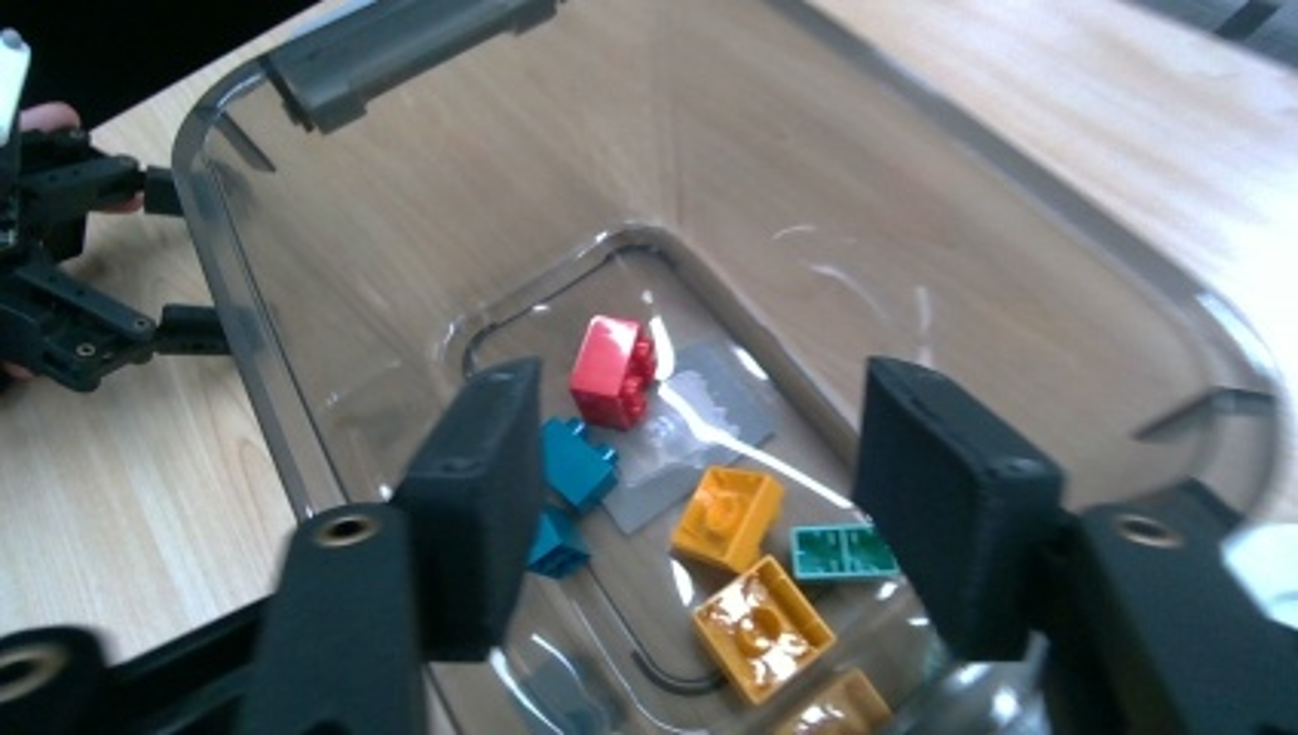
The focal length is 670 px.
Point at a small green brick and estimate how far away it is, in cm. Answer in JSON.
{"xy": [846, 549], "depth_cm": 21.4}
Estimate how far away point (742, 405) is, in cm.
26.2
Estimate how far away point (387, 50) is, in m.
0.21
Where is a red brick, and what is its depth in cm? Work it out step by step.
Location: (613, 369)
Opposite edges: (600, 423), (628, 319)
Span in pixels = sqrt((628 - 600)^2 + (423 - 319)^2) = 108 px
Physical span ≈ 4.0 cm
Depth = focal length * physical span / span in pixels = 670 * 4.0 / 108 = 24.8 cm
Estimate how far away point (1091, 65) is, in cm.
32.7
